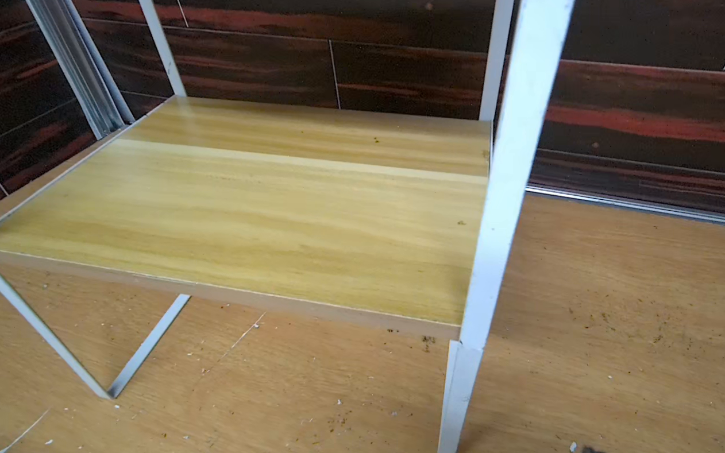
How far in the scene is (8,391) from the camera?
1.147 ft

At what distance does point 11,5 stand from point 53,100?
12.3 centimetres

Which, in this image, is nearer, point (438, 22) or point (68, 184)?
point (68, 184)

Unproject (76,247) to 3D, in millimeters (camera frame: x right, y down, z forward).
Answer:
(-161, 12, 230)

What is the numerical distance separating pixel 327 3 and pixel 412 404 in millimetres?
449

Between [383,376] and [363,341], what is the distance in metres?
0.040

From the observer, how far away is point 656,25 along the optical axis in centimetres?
39.1

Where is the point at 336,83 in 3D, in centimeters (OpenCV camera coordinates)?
(-3.4, -18.7, 56.8)

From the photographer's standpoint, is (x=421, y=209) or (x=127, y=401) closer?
(x=421, y=209)

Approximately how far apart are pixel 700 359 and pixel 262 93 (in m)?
0.627

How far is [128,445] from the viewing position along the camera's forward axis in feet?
0.998

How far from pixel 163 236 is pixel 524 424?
0.942 feet

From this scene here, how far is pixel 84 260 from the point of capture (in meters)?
0.222

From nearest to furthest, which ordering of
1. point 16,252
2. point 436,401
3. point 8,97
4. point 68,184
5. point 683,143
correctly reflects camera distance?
1. point 16,252
2. point 68,184
3. point 436,401
4. point 683,143
5. point 8,97

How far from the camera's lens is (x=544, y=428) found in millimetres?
285

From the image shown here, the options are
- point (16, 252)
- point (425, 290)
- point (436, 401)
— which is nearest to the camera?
point (425, 290)

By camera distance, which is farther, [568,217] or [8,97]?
[8,97]

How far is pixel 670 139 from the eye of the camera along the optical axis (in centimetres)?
44.6

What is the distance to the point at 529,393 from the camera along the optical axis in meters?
0.307

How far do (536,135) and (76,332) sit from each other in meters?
0.453

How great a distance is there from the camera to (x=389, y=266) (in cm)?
20.2

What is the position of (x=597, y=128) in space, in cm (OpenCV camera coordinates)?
(29.3, -11.2, 47.0)

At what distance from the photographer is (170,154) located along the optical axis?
30.2 cm
